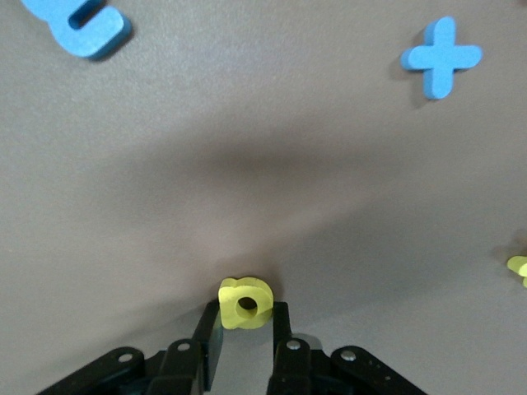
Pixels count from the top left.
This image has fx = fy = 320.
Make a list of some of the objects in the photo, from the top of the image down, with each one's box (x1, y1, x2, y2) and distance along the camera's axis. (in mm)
blue foam number: [21, 0, 132, 59]; 113 mm
blue plus sign: [400, 16, 483, 100]; 125 mm
yellow foam piece: [218, 277, 273, 329]; 148 mm

